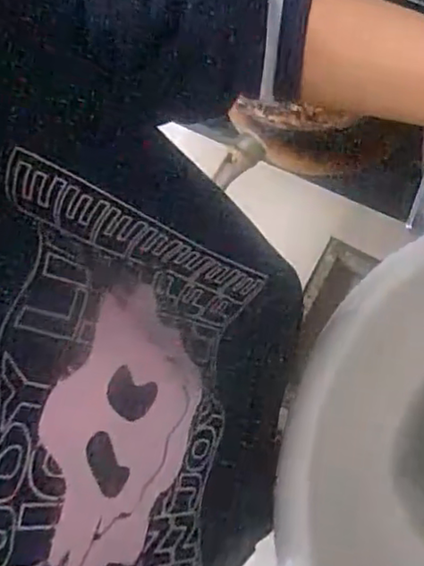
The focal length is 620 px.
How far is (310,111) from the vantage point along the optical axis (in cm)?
81.6

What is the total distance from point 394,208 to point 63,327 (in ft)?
2.180

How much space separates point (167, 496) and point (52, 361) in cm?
18.1

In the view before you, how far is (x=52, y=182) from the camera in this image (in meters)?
0.316

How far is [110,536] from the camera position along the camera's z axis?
1.282ft

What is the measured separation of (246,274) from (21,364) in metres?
0.203

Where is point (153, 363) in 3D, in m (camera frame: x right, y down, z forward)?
(-0.031, 0.041, 0.372)

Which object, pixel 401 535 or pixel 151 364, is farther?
pixel 401 535

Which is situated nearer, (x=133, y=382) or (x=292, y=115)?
(x=133, y=382)

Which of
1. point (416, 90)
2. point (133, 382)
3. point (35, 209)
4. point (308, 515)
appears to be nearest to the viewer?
point (416, 90)

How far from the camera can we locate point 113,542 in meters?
0.395

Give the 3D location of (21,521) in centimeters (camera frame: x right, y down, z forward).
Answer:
(-7.8, 9.7, 30.4)

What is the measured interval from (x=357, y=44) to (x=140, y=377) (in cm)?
21.1

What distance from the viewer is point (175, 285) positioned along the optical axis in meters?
0.435

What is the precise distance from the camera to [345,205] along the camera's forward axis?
1360 mm

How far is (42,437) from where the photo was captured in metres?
0.312

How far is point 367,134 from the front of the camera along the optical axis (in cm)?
80.7

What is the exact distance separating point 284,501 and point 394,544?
0.409 ft

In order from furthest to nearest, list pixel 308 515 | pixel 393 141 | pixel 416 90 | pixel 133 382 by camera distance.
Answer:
1. pixel 393 141
2. pixel 308 515
3. pixel 133 382
4. pixel 416 90

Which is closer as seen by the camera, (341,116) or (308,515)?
(308,515)

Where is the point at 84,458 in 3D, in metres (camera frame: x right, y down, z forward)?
(-0.058, 0.080, 0.333)

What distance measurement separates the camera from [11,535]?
0.984ft

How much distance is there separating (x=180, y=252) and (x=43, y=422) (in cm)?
14.0
